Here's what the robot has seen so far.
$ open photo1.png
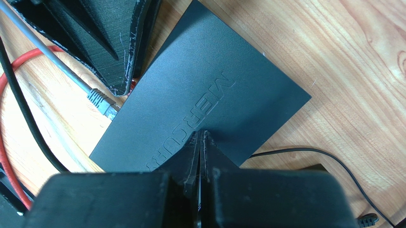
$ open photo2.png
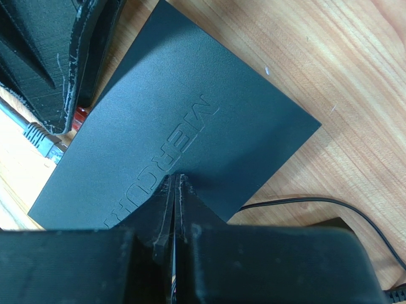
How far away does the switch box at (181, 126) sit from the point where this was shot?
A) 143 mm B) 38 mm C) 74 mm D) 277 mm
A)
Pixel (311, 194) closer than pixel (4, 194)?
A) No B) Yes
B)
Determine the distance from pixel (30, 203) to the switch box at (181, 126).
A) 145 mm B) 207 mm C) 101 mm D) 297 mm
A)
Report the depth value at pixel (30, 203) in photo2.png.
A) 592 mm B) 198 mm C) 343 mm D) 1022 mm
B)
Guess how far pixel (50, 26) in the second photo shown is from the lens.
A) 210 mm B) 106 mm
B)
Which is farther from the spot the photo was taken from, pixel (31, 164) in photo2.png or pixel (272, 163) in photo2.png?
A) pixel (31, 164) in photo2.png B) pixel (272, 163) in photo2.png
A)
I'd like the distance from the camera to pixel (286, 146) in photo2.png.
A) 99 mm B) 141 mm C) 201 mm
B)
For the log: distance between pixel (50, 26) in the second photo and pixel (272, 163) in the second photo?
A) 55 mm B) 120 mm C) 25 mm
B)
